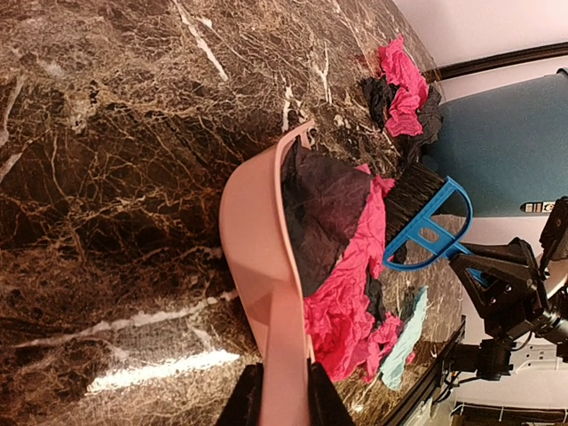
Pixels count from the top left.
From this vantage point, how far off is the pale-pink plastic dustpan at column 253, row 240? The depth is 5.0 inches.
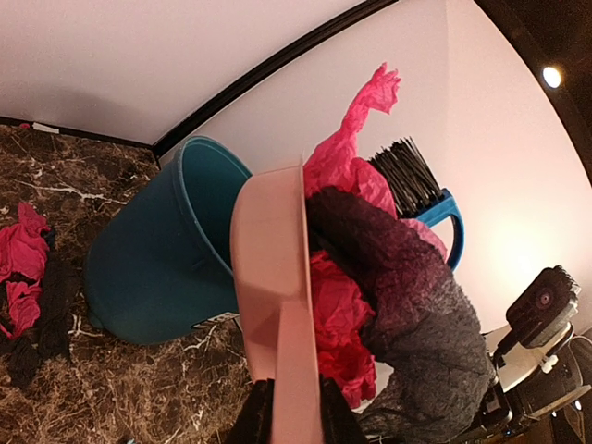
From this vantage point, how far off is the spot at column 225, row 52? The depth is 24.6 inches.
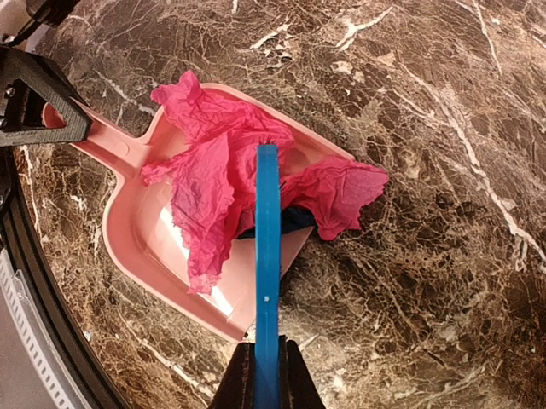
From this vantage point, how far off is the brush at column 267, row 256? The depth is 3.5 inches.
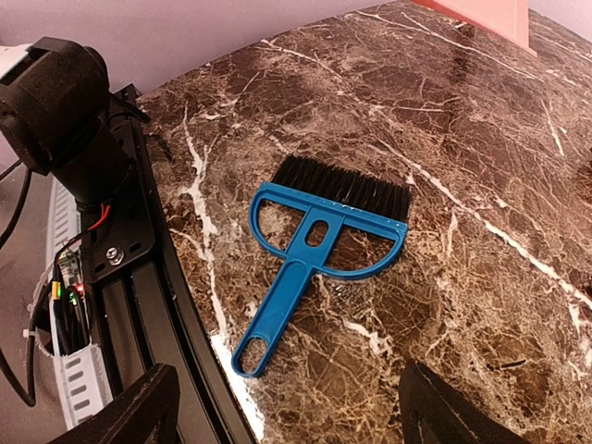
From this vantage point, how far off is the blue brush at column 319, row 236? The depth is 8.1 inches.
